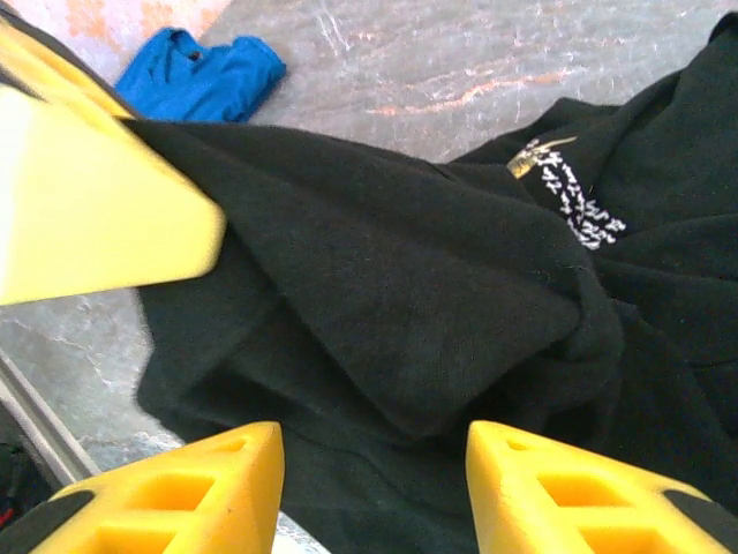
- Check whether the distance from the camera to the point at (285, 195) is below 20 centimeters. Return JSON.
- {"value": true}
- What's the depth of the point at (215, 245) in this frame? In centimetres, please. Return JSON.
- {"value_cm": 9.3}
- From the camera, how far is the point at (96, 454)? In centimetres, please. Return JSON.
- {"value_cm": 36.9}
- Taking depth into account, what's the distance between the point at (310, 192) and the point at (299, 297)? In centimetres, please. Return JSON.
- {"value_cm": 2.2}
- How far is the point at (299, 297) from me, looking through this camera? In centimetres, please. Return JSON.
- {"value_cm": 9.2}
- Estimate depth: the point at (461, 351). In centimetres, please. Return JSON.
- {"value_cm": 9.9}
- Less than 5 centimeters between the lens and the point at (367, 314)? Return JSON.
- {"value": false}
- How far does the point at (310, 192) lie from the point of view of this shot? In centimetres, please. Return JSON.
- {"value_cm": 9.2}
